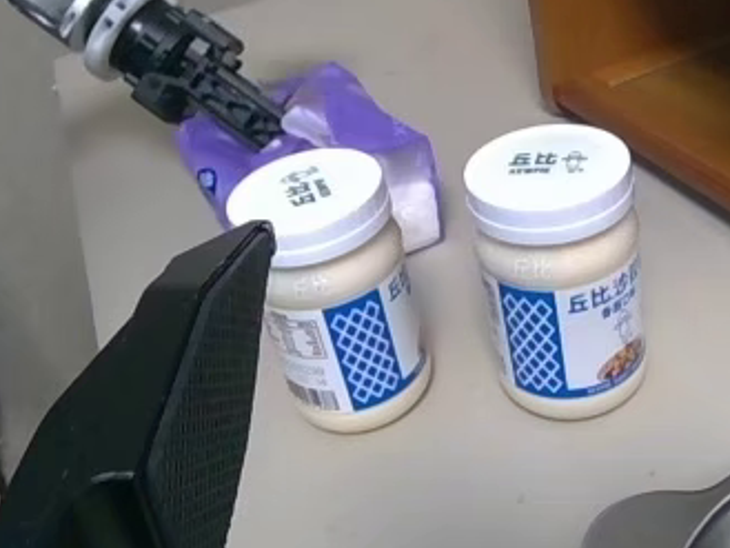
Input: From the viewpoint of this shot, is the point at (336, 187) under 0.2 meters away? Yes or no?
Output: no
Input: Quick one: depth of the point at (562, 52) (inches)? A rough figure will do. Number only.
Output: 17
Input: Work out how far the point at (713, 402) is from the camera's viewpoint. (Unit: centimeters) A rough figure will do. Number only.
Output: 30
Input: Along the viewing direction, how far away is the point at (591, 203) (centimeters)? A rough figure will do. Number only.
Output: 26
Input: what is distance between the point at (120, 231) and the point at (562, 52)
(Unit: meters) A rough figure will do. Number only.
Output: 0.25
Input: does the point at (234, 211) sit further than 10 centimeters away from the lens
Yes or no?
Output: yes
